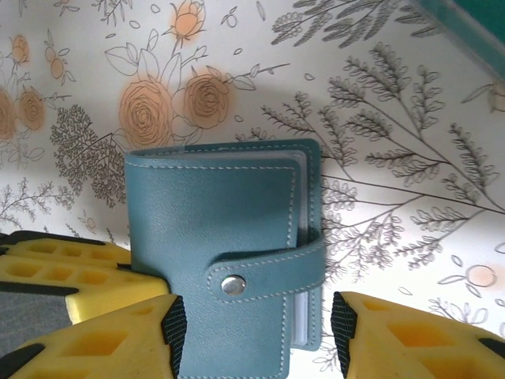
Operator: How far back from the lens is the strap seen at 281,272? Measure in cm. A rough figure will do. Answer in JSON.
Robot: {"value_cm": 12}
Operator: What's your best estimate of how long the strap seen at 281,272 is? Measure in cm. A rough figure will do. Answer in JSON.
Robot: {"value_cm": 5}
